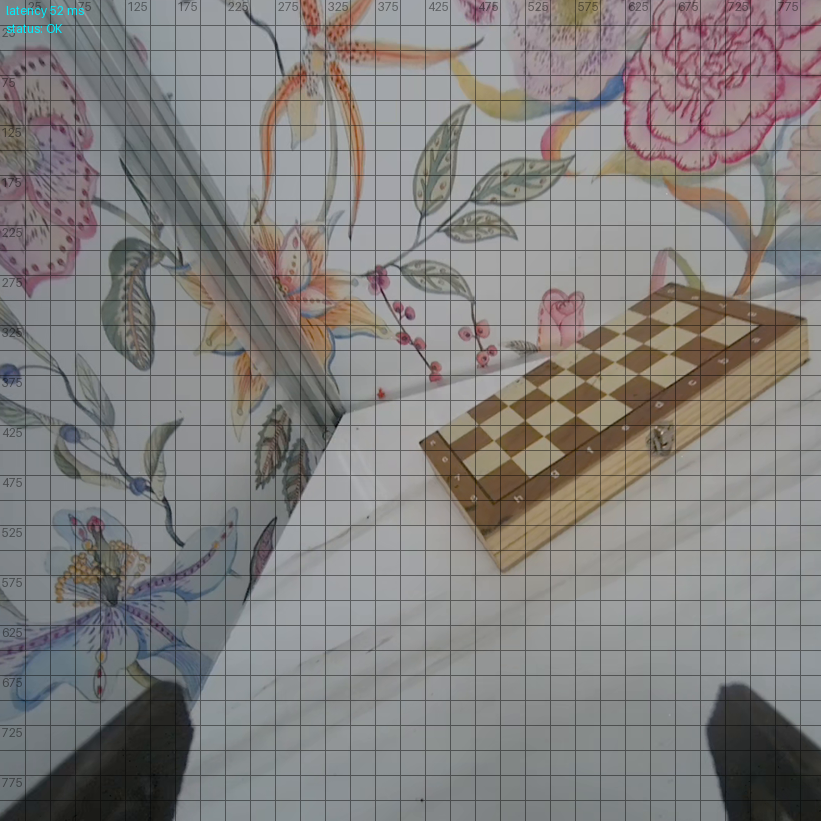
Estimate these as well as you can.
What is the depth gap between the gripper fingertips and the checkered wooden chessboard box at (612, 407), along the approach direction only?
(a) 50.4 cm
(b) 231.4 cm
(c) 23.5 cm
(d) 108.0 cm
c

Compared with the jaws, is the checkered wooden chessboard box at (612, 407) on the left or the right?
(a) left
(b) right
b

